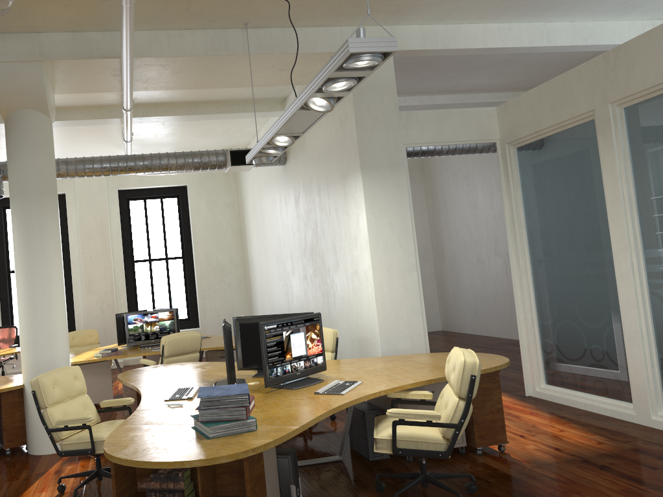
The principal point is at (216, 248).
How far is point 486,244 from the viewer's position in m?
11.9

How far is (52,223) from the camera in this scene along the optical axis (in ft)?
20.7

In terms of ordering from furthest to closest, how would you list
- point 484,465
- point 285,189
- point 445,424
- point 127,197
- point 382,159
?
point 127,197
point 285,189
point 382,159
point 484,465
point 445,424

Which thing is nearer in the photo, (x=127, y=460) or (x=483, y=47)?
(x=127, y=460)

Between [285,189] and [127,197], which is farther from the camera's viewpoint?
[127,197]

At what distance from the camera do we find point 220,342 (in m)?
8.71

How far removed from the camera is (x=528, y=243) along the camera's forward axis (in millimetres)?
6594

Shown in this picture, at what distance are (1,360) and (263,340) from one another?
24.8 feet

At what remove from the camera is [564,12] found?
6791 mm

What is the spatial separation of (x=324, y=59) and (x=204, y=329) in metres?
7.64

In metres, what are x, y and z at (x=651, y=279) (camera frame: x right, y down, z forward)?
(3.85, 0.27, 5.08)

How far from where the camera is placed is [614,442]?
4807 millimetres

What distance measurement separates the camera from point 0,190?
8016mm

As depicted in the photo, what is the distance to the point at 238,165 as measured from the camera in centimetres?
893

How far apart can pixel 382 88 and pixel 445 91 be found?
3.51 meters

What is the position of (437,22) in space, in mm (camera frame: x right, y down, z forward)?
(2587, -2654, 6735)

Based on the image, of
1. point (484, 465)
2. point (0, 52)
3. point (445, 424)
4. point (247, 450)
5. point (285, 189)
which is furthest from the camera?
point (285, 189)

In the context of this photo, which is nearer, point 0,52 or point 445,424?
point 445,424

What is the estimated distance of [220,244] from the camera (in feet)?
43.4

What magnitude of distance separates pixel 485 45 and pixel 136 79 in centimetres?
419

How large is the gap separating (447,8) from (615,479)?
490 centimetres

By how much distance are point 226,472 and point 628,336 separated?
4202mm

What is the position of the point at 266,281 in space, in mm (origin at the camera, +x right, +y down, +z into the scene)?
(982, 660, 11361)
